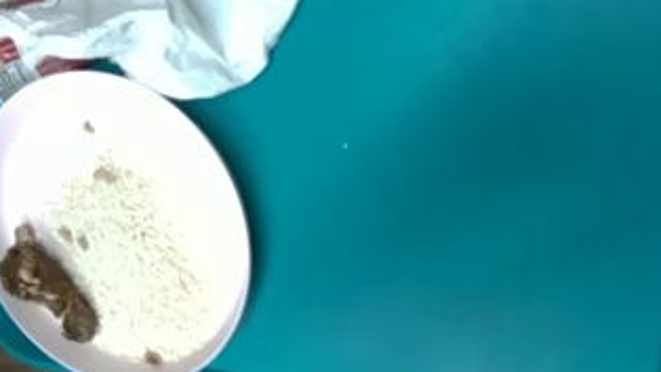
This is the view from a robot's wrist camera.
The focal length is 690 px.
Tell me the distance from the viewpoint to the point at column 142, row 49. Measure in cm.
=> 32.8cm, roughly.
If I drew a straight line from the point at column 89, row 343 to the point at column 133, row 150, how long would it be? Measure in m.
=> approx 0.131m
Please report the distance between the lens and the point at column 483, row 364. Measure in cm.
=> I'd say 35.0cm.
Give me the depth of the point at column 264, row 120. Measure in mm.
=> The point at column 264, row 120 sits about 356mm away.
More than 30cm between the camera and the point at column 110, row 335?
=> Yes
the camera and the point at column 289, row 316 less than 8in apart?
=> No
